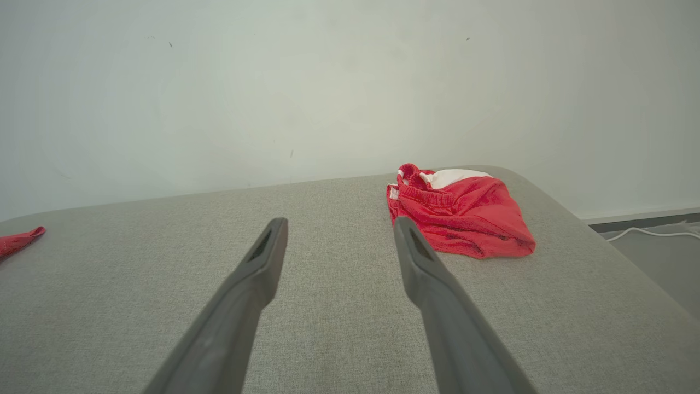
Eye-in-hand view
**Question:** checking depth order, the point at (377, 136) or the point at (250, 271) nearer the camera? Return JSON.
**Answer:** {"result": "point at (250, 271)"}

**Question:** At what distance from the camera does the point at (412, 345) appear, in centimetres? Return JSON.
**Answer:** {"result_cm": 21.9}

**Question:** Along the viewing direction, how far away is the point at (498, 21), in centimetres? Return JSON.
**Answer:** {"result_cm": 49.0}

**Question:** what is distance of the point at (293, 262) to the camera
I need it in centimetres. Return JSON.
**Answer:** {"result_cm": 29.7}

**Question:** Find the depth of the point at (348, 76). I need it in centimetres. Return JSON.
**Answer:** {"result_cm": 52.9}

**Question:** distance from camera to the point at (599, 304), in centimetres? Return JSON.
**Answer:** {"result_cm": 23.9}

